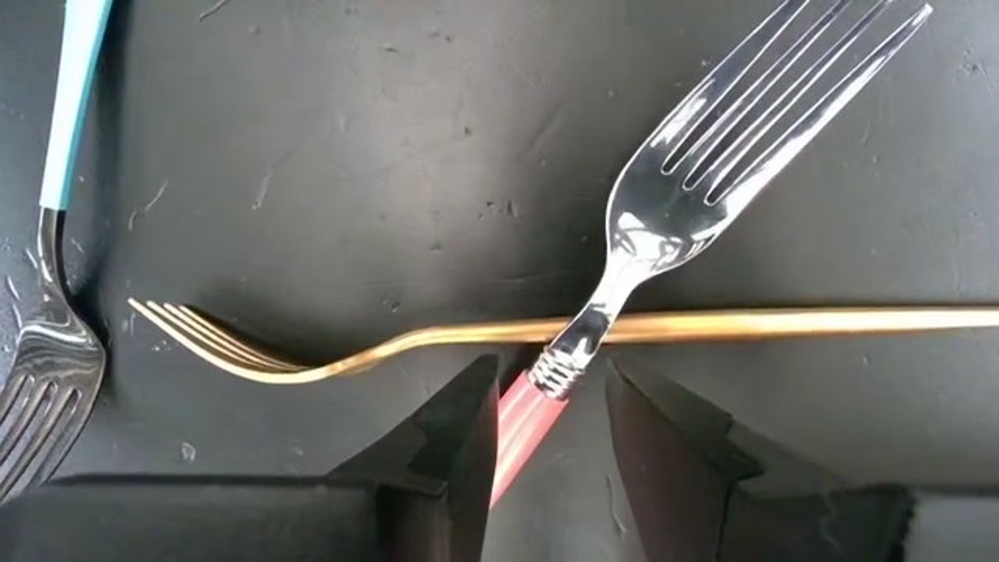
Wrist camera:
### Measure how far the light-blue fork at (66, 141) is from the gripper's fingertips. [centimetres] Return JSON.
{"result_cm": 12.7}

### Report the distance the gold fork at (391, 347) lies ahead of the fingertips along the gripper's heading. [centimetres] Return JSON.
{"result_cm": 1.0}

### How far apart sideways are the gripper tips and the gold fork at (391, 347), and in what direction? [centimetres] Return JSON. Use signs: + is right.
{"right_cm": -3.7}

